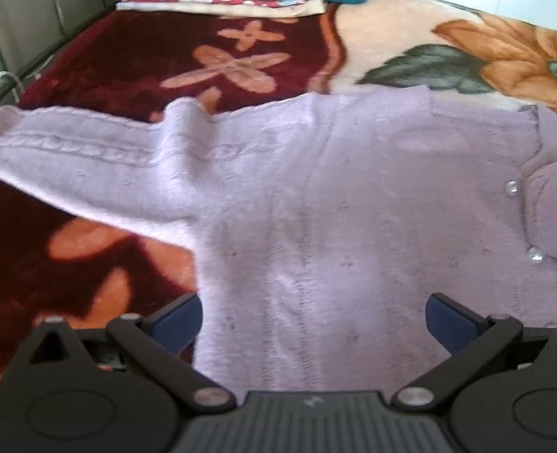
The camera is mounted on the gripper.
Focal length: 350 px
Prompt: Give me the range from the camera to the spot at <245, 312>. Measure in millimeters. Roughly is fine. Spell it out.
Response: two hundred one millimetres

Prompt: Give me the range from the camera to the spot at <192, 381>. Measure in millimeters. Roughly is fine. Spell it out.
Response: sixty-eight millimetres

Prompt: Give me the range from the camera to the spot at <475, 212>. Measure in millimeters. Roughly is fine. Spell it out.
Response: two hundred forty-two millimetres

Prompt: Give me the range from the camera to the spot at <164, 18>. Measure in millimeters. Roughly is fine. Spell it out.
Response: five hundred five millimetres

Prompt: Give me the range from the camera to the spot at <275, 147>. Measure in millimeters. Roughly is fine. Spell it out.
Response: three hundred five millimetres

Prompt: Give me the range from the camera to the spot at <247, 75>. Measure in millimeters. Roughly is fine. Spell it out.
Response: four hundred seven millimetres

